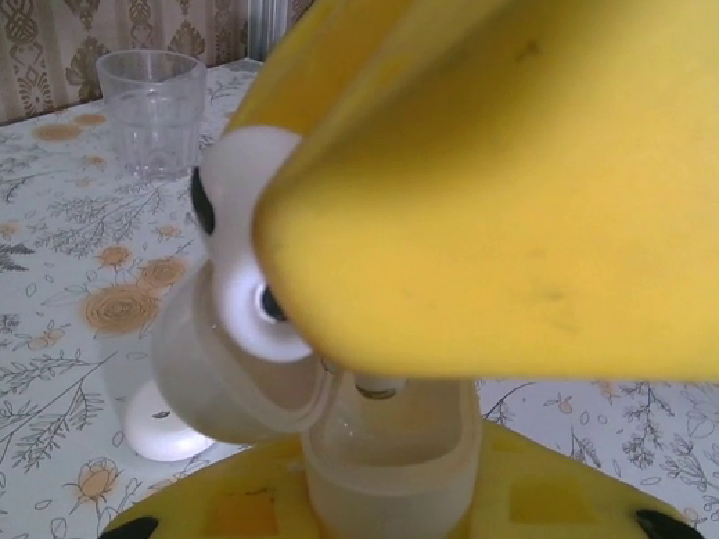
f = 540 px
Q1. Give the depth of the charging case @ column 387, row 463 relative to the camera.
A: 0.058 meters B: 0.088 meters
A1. A: 0.058 meters

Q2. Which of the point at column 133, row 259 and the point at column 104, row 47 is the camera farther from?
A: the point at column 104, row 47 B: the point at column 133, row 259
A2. A: the point at column 104, row 47

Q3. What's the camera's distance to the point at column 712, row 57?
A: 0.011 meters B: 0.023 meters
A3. B: 0.023 meters

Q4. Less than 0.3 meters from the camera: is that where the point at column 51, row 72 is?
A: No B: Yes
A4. A: No

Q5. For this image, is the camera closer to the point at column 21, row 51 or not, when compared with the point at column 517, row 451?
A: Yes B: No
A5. B: No

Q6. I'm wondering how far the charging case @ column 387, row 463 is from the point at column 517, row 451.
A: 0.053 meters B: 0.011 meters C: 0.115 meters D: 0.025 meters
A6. D: 0.025 meters

